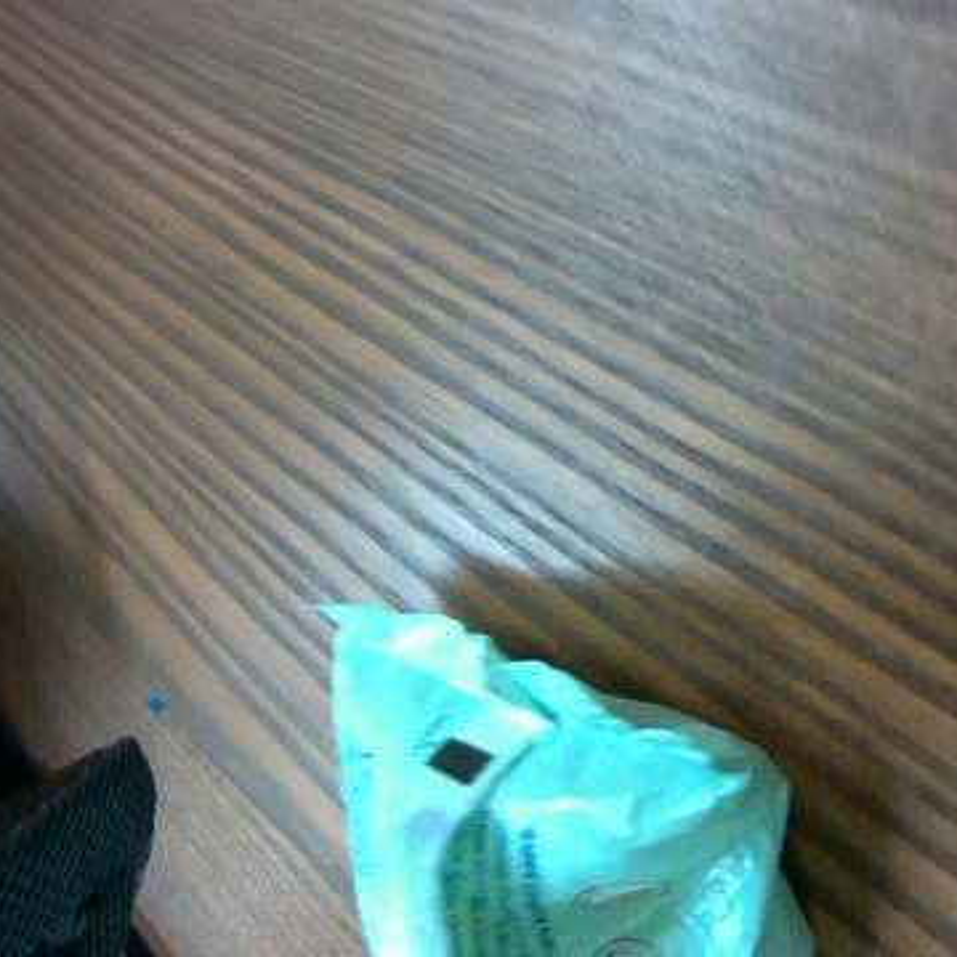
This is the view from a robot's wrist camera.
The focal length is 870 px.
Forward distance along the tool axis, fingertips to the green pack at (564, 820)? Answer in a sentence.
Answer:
The forward distance from the fingertips along the approach axis to the green pack at (564, 820) is 6 mm.
